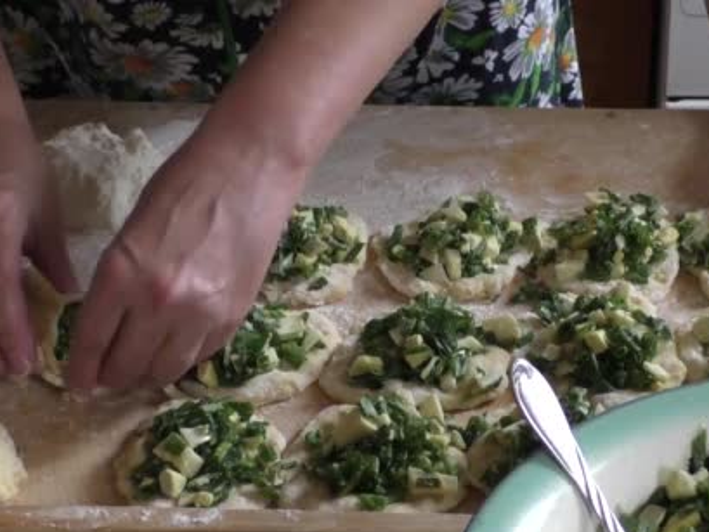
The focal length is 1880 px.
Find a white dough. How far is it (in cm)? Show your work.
Pixel: (415, 390)
Opposite edges: (319, 380), (508, 382)
Span in pixels = √((508 − 319)² + (382 − 380)²) = 189 px
Physical span ≈ 10.3 cm
Distance from the camera = focal length × physical span ÷ span in pixels = 1880 × 10.3 ÷ 189 = 102.5 cm
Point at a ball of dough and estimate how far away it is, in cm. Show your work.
Pixel: (99, 174)
Opposite edges: (68, 229), (134, 129)
Span in pixels = √((134 − 68)² + (229 − 129)²) = 120 px
Physical span ≈ 7.1 cm
Distance from the camera = focal length × physical span ÷ span in pixels = 1880 × 7.1 ÷ 120 = 111.2 cm
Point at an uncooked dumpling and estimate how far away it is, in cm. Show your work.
Pixel: (375, 458)
Opposite edges: (285, 461), (463, 454)
Span in pixels = √((463 − 285)² + (461 − 454)²) = 178 px
Physical span ≈ 9.1 cm
Distance from the camera = focal length × physical span ÷ span in pixels = 1880 × 9.1 ÷ 178 = 96.1 cm
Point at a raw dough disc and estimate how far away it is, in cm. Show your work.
Pixel: (321, 494)
Opposite edges: (285, 460), (463, 498)
Span in pixels = √((463 − 285)² + (498 − 460)²) = 182 px
Physical span ≈ 9.3 cm
Distance from the camera = focal length × physical span ÷ span in pixels = 1880 × 9.3 ÷ 182 = 96.1 cm
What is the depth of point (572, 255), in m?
1.10
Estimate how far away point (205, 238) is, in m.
0.87
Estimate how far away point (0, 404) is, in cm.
102.3
